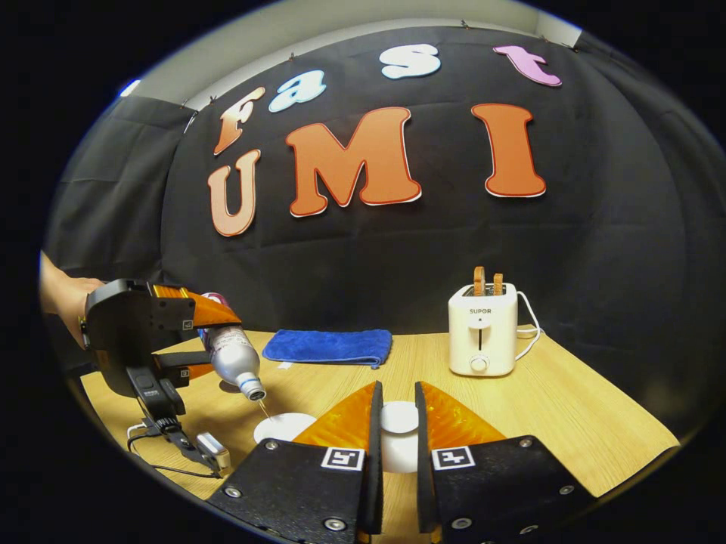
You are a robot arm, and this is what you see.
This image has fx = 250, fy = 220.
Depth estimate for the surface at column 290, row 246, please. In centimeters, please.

69.0

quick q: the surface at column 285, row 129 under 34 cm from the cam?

nope

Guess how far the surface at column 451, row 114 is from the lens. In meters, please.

0.469

